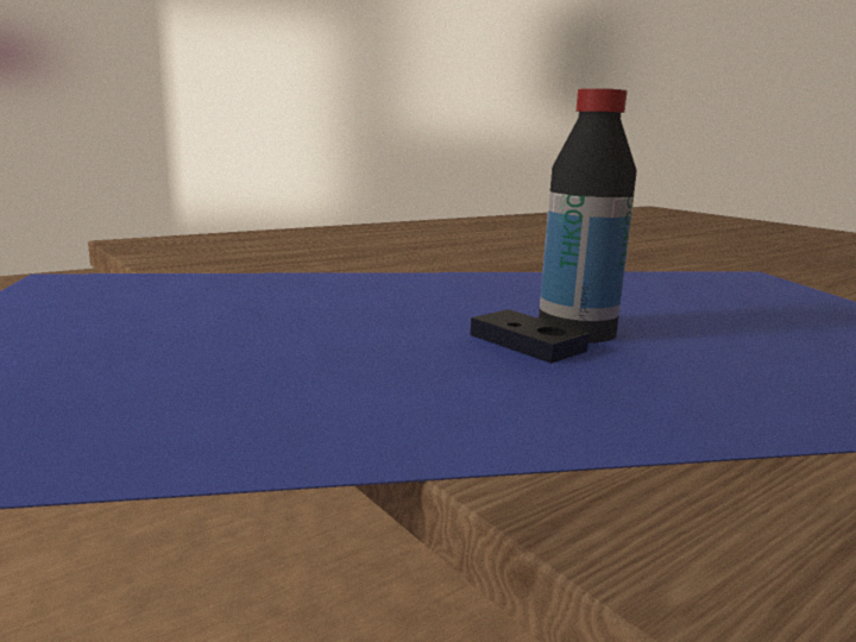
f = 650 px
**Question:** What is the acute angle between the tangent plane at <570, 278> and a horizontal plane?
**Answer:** 90°

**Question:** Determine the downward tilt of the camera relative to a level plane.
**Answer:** 16°

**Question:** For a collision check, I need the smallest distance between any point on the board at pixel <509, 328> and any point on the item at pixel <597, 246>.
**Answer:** 0.6 cm

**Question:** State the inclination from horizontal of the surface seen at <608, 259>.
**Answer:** 90°

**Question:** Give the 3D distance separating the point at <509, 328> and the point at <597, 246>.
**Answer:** 7.5 cm

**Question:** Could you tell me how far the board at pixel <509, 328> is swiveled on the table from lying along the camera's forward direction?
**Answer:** 43°

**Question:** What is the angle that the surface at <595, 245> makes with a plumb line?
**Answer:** 0°

